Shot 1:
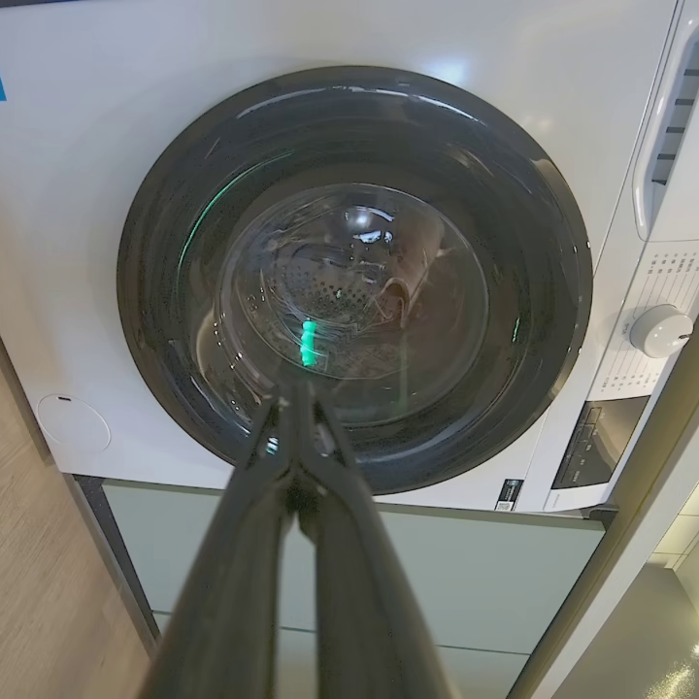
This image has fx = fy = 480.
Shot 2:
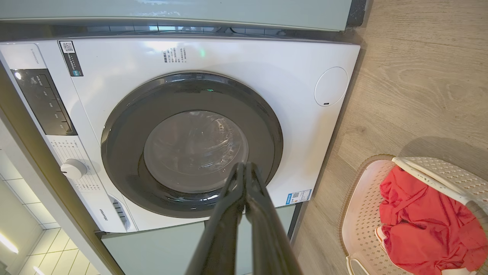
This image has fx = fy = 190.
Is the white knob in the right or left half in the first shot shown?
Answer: right
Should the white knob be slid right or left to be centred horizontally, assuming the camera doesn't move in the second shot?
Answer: right
